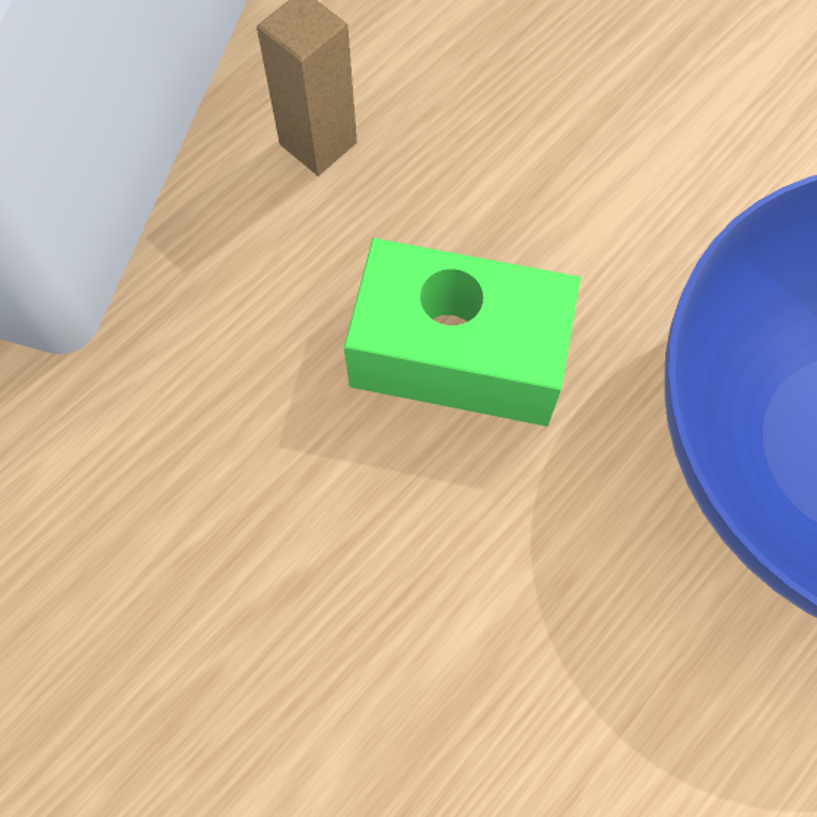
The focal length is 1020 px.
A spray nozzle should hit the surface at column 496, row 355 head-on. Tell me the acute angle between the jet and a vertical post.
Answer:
roughly 0°
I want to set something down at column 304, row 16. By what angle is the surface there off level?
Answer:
roughly 0°
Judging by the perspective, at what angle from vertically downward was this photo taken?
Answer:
roughly 21°
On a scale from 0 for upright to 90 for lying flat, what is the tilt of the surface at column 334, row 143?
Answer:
roughly 0°
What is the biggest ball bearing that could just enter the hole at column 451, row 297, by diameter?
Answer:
roughly 19 mm
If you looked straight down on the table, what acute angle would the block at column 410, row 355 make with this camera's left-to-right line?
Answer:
roughly 12°
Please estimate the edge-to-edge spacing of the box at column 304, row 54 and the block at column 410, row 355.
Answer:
roughly 47 mm
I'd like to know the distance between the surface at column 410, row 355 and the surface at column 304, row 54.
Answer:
roughly 94 mm
